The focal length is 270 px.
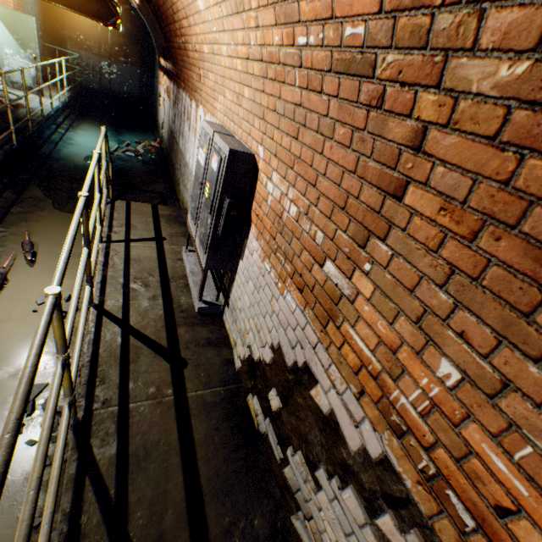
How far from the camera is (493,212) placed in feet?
2.54

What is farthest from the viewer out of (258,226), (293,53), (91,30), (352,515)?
(91,30)

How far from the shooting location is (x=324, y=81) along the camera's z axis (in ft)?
4.40

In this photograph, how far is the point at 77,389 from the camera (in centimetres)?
313

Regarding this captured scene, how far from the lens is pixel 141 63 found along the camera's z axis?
1473cm

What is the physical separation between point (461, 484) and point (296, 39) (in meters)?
2.10

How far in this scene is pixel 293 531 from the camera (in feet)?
6.18

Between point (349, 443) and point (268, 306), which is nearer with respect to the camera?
point (349, 443)

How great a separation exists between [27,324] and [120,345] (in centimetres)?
198

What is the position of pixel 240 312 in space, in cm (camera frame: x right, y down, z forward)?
(-31, 44, 283)

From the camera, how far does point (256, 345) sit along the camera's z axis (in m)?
2.45

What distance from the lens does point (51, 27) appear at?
1265 cm

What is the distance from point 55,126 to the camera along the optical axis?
9305mm

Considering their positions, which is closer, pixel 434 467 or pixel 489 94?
pixel 489 94

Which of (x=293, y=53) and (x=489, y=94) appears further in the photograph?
(x=293, y=53)

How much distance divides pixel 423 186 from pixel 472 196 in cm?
18

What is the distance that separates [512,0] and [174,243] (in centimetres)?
433

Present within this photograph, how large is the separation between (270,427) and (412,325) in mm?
1618

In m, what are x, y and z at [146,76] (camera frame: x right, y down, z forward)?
(-6.90, -10.81, 15.08)

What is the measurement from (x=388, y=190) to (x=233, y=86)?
7.86 ft

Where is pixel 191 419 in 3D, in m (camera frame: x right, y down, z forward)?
(-0.67, 1.26, 2.29)

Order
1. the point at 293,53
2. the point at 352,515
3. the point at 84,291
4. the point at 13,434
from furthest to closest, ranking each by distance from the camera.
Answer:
the point at 84,291
the point at 293,53
the point at 352,515
the point at 13,434

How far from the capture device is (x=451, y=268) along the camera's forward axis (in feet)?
3.00
